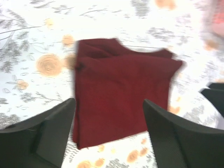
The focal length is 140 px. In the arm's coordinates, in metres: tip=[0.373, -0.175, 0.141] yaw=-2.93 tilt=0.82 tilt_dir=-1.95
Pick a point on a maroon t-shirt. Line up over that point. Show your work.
Maroon t-shirt: pixel (119, 91)
Where the gripper would land: (74, 82)
Offset right in the image ~ 0.085 m
Offset up in the image ~ -0.023 m
Image right, in the arm's axes = (cos(yaw), sin(yaw)) = (cos(-2.93), sin(-2.93)) = (-0.978, -0.210)
Image up, in the arm's axes = (-sin(yaw), cos(yaw)) = (0.210, -0.978)
Move = offset right * image right + offset up * image up = 0.085 * (-0.978, -0.210) + (-0.023) * (0.210, -0.978) = (-0.088, 0.005) m
Goal = tip + move = (0.373, -0.175) + (-0.088, 0.005) = (0.285, -0.170) m
Length of the move = sqrt((-0.088)**2 + 0.005**2) = 0.088 m
Lined up already (within 0.02 m)? 0.088 >= 0.02, so no
